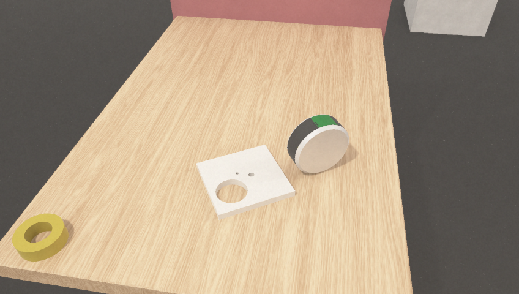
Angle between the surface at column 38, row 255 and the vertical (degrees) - 0 deg
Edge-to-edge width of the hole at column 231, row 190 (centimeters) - 4.4 cm
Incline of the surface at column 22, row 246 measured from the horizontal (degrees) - 0 deg
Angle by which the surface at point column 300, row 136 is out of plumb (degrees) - 40 deg
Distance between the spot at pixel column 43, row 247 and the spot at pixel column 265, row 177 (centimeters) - 29.1 cm
